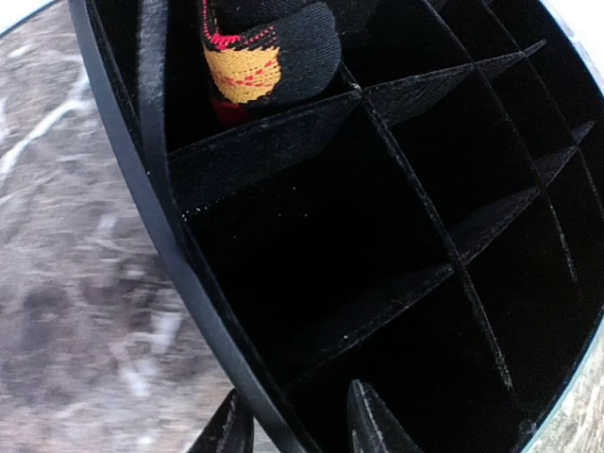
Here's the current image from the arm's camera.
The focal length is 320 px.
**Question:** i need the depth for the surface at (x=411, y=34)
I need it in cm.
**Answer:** 16.3 cm

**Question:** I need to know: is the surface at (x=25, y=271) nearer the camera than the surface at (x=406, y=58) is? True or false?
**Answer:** True

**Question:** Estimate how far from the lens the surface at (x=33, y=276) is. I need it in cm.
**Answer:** 11.7 cm

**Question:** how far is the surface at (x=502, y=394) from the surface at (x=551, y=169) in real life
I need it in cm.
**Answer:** 12.2 cm

